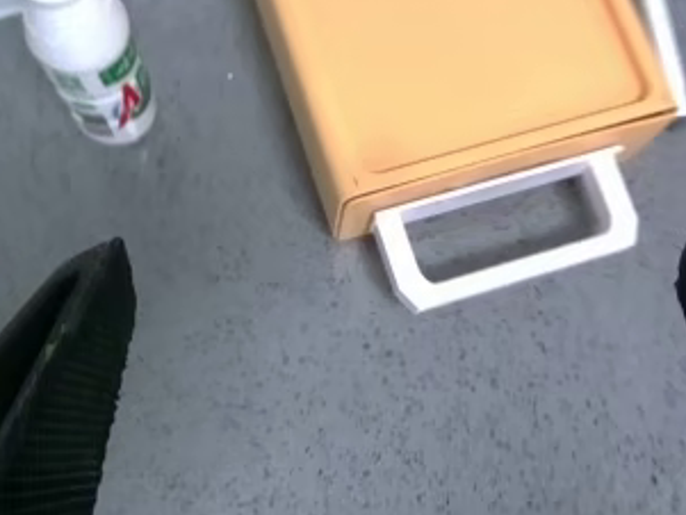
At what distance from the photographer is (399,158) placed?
15.15 inches

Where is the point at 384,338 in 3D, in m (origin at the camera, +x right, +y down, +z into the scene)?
(0.025, 0.048, 0.435)

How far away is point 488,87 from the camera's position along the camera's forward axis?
1.318 ft

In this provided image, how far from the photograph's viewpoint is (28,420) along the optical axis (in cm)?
8.2

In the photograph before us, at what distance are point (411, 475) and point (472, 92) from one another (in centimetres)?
21.6

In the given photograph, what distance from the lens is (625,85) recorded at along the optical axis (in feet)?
1.34

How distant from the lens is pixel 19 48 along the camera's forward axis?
46.7 centimetres

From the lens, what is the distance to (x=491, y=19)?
41.3 cm

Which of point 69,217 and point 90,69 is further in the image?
point 69,217

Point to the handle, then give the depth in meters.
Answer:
[507,238], 0.457 meters

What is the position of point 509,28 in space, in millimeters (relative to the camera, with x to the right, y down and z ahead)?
(92, -127, 412)

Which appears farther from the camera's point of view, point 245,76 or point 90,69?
point 245,76

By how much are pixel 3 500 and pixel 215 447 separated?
0.35 m

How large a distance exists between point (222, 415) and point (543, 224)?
0.23 meters

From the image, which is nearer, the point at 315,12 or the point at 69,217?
the point at 315,12

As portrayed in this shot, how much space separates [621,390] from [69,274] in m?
0.40

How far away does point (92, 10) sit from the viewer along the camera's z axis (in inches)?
13.54

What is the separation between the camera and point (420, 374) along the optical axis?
431mm
